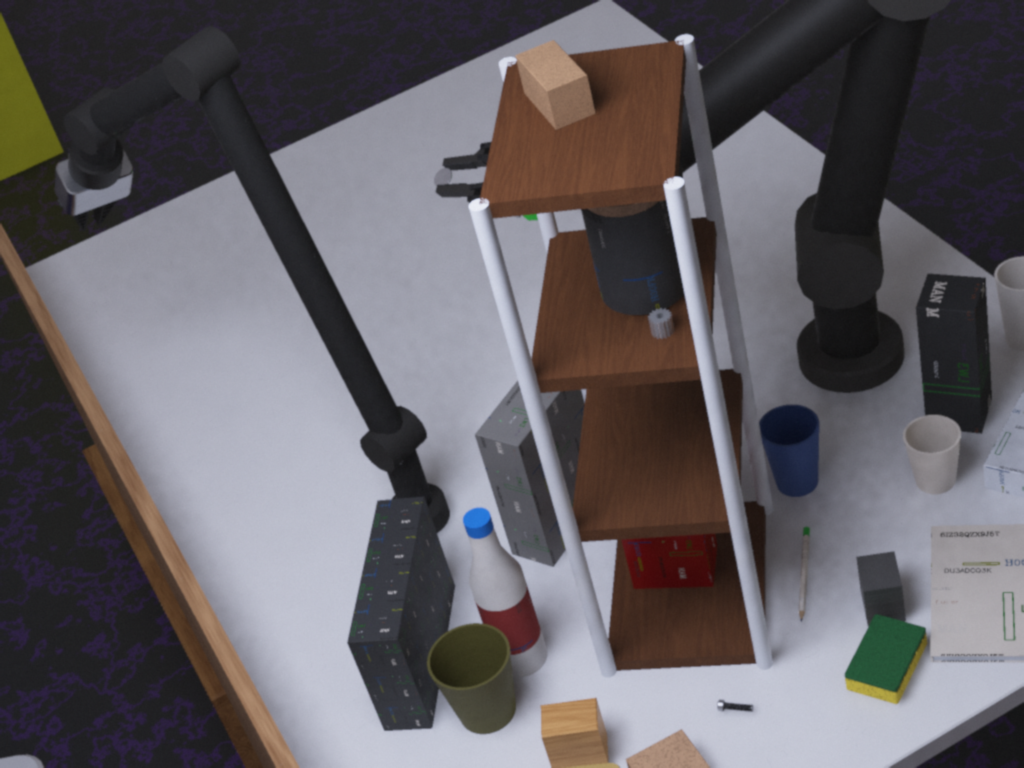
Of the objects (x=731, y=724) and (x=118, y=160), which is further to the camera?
(x=118, y=160)

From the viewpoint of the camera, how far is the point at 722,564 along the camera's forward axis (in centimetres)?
207.1

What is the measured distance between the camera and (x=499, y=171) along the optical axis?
1.623 m

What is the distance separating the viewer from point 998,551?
2.006 meters

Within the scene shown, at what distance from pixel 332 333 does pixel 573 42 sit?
1.147 meters

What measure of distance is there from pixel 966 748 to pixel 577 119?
4.679 ft

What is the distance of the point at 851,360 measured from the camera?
225.3cm

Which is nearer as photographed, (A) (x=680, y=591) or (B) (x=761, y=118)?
(A) (x=680, y=591)

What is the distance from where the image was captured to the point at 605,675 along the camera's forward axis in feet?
6.576

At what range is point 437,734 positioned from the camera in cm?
199.7

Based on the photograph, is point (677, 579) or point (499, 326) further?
point (499, 326)

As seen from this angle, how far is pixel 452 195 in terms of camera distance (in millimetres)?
2152

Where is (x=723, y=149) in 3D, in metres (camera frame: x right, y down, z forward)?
(0.318, -0.352, 2.710)

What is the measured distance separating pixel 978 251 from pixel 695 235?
181.9 cm

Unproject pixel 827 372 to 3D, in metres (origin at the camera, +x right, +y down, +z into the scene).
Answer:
(0.393, -0.014, 2.249)

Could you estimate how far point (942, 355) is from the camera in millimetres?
2098

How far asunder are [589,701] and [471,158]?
26.08 inches
